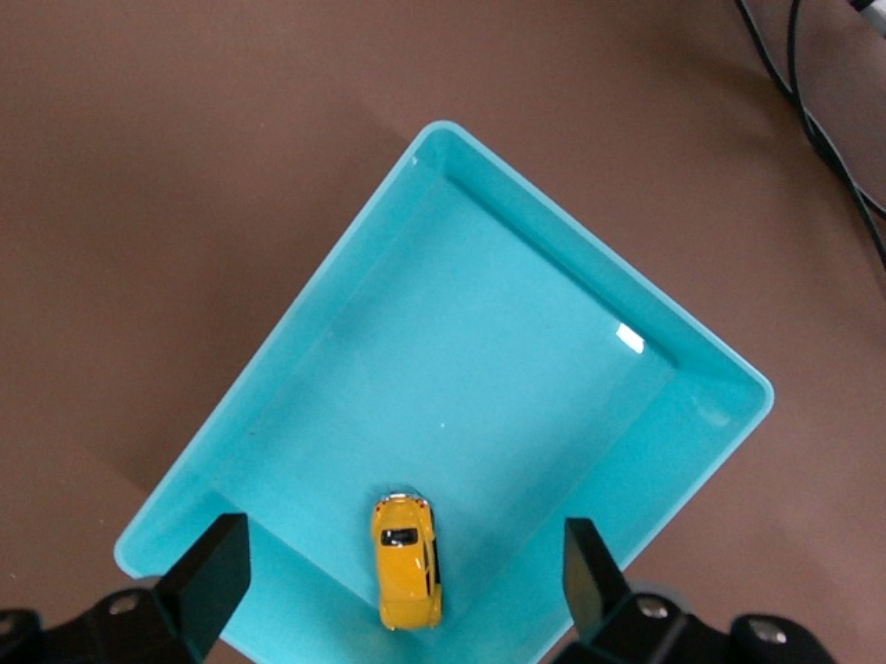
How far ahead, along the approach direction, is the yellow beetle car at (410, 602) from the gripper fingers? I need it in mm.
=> 202 millimetres.
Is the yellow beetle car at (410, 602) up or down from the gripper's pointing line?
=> Down.
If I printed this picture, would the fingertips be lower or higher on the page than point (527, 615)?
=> Higher.
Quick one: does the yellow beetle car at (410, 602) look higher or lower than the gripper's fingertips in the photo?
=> Lower.
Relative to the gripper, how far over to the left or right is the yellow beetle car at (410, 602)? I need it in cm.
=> 1.3 centimetres left.
